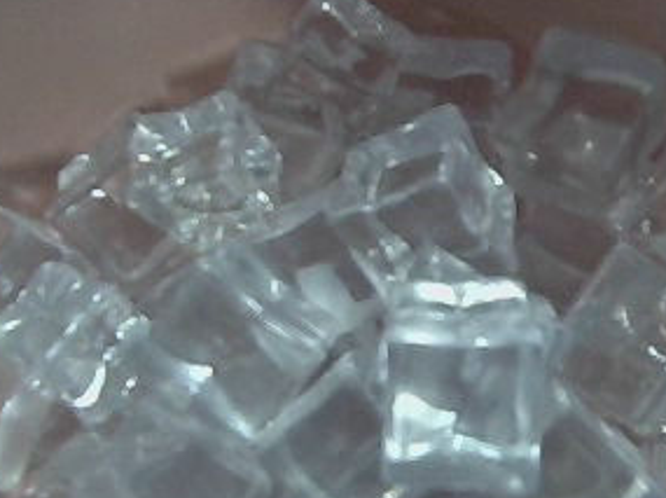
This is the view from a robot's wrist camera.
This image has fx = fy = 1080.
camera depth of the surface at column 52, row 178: 0.20 meters
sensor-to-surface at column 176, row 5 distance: 0.17 meters
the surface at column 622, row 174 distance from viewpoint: 0.17 meters
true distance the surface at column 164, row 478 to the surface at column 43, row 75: 0.07 meters
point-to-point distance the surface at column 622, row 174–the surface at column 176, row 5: 0.08 meters
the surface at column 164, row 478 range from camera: 0.18 meters
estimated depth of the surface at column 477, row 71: 0.18 meters
